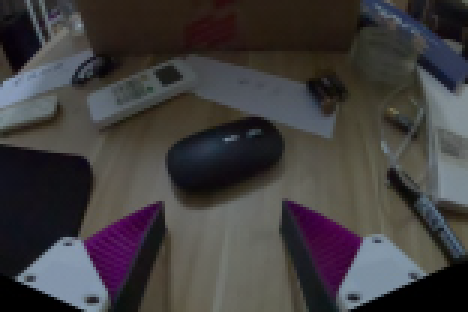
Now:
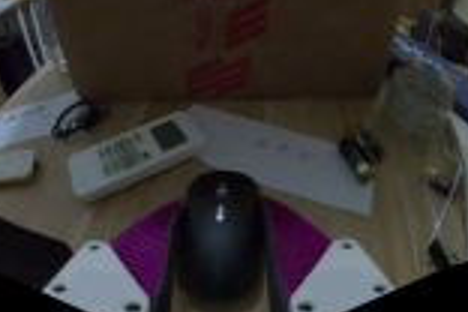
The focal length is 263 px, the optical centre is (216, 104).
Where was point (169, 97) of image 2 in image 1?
[170, 49]
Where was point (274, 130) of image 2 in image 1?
[254, 73]
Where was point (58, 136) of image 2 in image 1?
[76, 84]
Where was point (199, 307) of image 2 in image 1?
[187, 200]
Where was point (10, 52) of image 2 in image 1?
[16, 29]
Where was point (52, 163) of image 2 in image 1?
[71, 105]
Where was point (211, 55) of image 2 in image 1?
[203, 13]
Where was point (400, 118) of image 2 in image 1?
[365, 67]
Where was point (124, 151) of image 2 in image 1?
[133, 88]
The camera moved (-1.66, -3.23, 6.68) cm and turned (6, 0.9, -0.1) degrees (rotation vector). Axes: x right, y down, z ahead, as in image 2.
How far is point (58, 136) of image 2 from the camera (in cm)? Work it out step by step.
Match in image 1: (76, 84)
Lens distortion: too large to triangulate
Estimated depth ~ 26.9 cm
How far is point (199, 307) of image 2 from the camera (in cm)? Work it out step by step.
Match in image 1: (187, 200)
Lens distortion: too large to triangulate
Estimated depth ~ 13.4 cm
